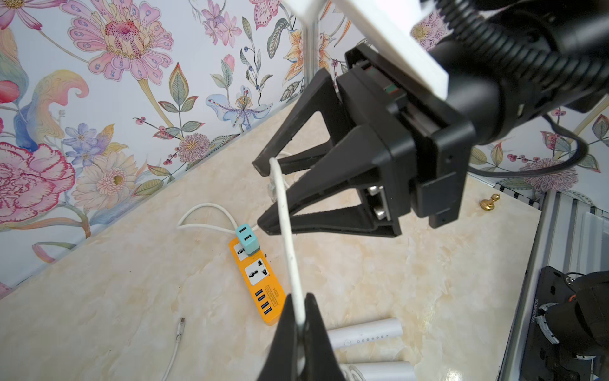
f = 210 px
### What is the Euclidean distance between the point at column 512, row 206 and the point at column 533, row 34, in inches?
21.4

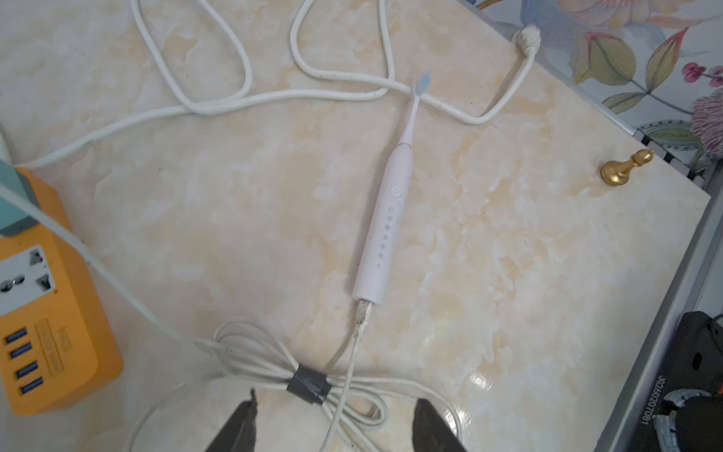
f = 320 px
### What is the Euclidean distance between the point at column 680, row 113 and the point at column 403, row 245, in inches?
15.2

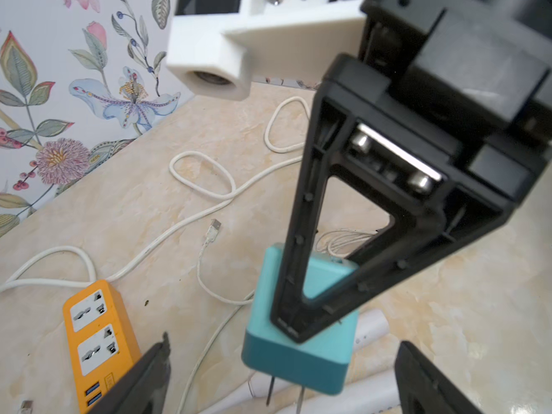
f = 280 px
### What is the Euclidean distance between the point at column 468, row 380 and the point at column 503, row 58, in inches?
11.0

